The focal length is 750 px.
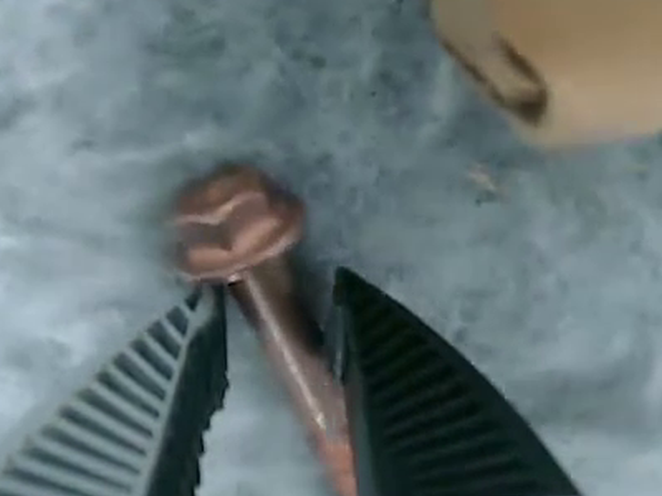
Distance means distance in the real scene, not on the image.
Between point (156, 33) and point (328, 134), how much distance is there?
3.1 centimetres

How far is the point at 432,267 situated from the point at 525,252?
0.053ft

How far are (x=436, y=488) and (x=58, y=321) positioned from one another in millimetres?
77

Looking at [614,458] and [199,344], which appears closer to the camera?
[199,344]

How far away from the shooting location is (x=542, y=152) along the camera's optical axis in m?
0.124

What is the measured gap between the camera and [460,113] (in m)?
0.121

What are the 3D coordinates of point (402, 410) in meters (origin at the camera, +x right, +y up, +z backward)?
(0.009, -0.021, -0.097)

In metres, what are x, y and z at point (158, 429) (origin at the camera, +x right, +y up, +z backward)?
(-0.022, -0.023, -0.094)

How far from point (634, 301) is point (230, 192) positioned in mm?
74

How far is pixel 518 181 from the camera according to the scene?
0.411 ft

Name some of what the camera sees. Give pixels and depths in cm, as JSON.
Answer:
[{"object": "copper hex-head bolt", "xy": [237, 224], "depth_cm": 11.7}]

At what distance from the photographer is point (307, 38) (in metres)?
0.115

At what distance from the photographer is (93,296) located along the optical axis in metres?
0.130

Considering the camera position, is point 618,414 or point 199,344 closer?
point 199,344

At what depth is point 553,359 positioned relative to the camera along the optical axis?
0.138 meters

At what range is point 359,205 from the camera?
4.95 inches

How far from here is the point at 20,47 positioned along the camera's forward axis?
114 mm

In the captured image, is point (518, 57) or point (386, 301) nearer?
point (518, 57)
